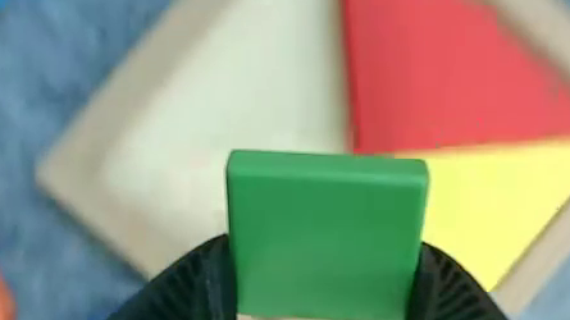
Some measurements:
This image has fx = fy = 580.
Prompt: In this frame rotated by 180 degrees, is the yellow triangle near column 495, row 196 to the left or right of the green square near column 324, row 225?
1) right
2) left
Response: 2

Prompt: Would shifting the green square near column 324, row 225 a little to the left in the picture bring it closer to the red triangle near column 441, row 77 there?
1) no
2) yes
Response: 1

